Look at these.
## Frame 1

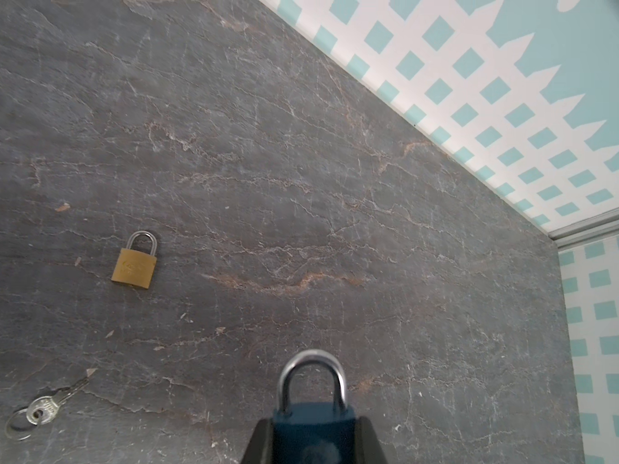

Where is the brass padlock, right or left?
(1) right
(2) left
2
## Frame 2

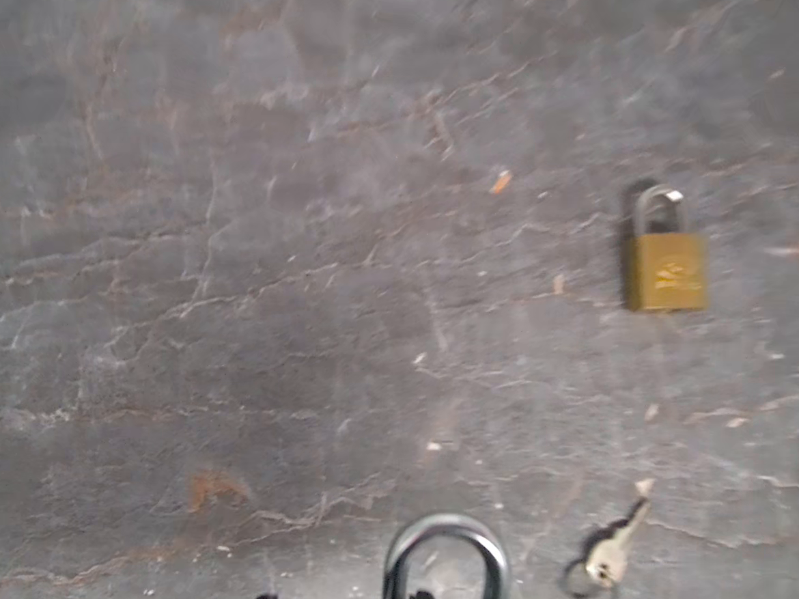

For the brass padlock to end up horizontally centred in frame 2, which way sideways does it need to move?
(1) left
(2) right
1
